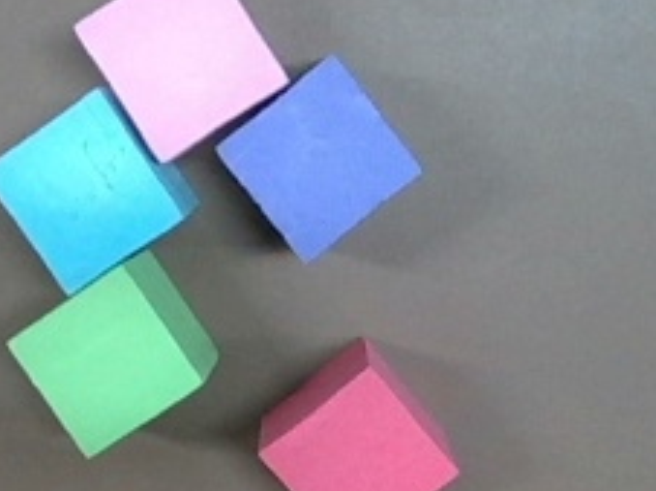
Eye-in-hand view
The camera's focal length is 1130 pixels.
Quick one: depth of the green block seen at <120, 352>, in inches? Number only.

18.2

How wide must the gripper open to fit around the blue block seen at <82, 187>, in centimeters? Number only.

6.0

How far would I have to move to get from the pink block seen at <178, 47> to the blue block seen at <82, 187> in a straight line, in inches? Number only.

2.6

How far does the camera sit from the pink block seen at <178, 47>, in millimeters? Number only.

432

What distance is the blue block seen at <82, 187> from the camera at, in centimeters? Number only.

44.9

